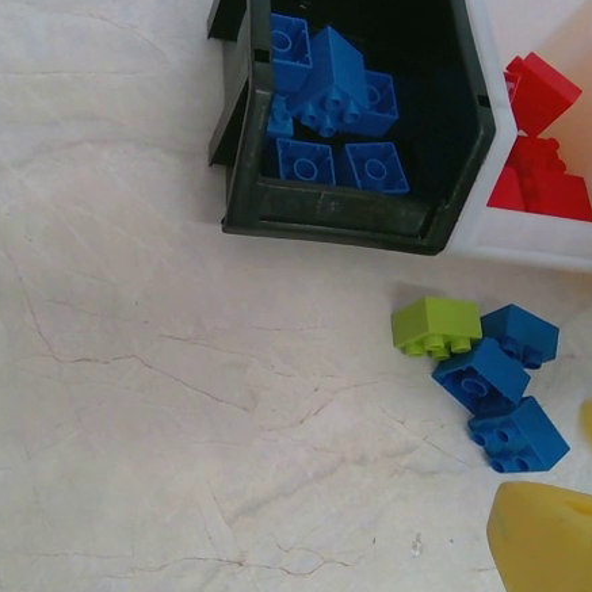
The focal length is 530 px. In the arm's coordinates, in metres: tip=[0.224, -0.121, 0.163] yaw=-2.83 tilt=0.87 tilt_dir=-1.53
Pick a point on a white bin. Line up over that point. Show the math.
White bin: pixel (552, 249)
Going straight down, the gripper lands at: (117, 517)
Offset right in the picture ~ 0.221 m
Offset up in the picture ~ 0.135 m
Picture right, in the arm's axes = (cos(yaw), sin(yaw)) = (cos(-2.83), sin(-2.83)) = (-0.952, -0.307)
Picture up, in the arm's axes = (-sin(yaw), cos(yaw)) = (0.307, -0.952)
Move = offset right * picture right + offset up * picture up = 0.221 * (-0.952, -0.307) + 0.135 * (0.307, -0.952) = (-0.169, -0.196) m
Target = tip + move = (0.224, -0.121) + (-0.169, -0.196) = (0.055, -0.317) m
Length of the move = sqrt((-0.169)**2 + (-0.196)**2) = 0.259 m
Lined up to begin with (within 0.02 m)? 0.259 >= 0.02, so no
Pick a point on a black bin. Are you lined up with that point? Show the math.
Black bin: pixel (335, 216)
Going straight down, the gripper lands at: (117, 517)
Offset right in the picture ~ 0.091 m
Offset up in the picture ~ 0.137 m
Picture right, in the arm's axes = (cos(yaw), sin(yaw)) = (cos(-2.83), sin(-2.83)) = (-0.952, -0.307)
Picture up, in the arm's axes = (-sin(yaw), cos(yaw)) = (0.307, -0.952)
Move = offset right * picture right + offset up * picture up = 0.091 * (-0.952, -0.307) + 0.137 * (0.307, -0.952) = (-0.045, -0.158) m
Target = tip + move = (0.224, -0.121) + (-0.045, -0.158) = (0.179, -0.279) m
Length of the move = sqrt((-0.045)**2 + (-0.158)**2) = 0.164 m
Lined up (within 0.02 m)? 0.164 >= 0.02, so no
